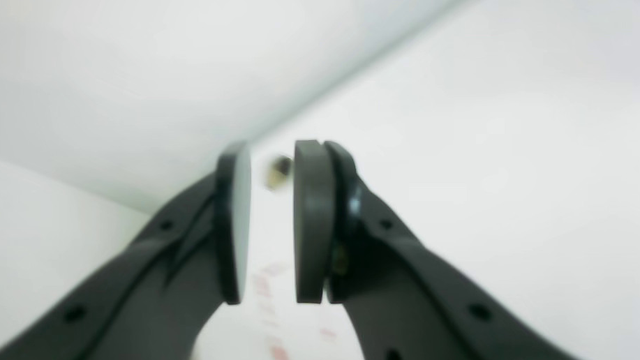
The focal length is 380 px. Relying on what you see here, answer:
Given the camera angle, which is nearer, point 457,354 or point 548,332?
point 457,354

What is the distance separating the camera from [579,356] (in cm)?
35.8

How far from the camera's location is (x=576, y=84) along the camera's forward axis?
446mm

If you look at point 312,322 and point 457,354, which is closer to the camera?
point 457,354

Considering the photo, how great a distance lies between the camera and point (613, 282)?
36.7 centimetres

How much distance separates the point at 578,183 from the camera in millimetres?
410

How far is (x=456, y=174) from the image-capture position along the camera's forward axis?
478mm

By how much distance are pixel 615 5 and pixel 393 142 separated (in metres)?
0.280

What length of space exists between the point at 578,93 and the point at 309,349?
425 millimetres

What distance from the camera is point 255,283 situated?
21.61 inches

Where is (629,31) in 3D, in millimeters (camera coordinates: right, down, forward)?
(329, -159, 439)

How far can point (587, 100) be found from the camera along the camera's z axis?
1.425 feet

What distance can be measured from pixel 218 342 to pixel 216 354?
0.65 inches

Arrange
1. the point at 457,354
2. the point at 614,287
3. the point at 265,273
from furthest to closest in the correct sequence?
the point at 265,273 > the point at 614,287 > the point at 457,354

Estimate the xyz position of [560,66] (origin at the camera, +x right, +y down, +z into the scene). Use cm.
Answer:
(27.3, -12.9, 46.3)

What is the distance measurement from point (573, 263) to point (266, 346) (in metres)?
0.362

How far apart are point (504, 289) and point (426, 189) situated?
14.3 cm

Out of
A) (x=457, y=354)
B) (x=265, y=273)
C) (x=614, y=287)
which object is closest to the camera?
(x=457, y=354)

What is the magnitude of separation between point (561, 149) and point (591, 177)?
4.1 centimetres

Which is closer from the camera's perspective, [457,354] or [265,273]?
[457,354]

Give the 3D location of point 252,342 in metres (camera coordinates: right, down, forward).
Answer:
(-0.094, 0.225, 0.510)

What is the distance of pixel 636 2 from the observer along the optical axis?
1.460 ft

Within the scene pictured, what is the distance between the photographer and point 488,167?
1.510ft
